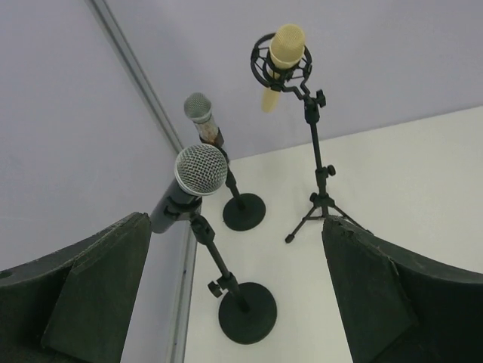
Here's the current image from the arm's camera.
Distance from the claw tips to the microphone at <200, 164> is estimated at 0.137 meters.
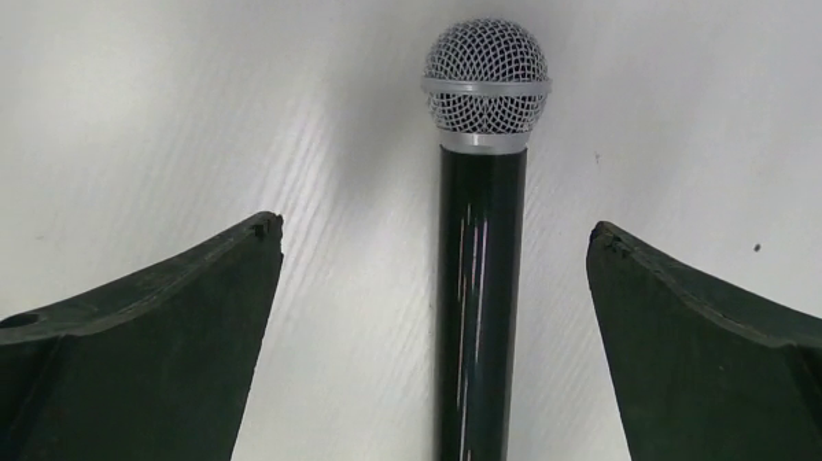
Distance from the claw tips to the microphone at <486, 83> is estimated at 0.066 meters.
